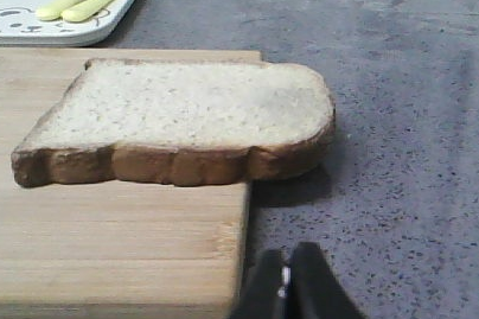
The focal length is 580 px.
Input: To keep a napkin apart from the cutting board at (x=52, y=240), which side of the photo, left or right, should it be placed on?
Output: right
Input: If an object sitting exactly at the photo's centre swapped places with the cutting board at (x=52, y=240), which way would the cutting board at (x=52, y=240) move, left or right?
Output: right
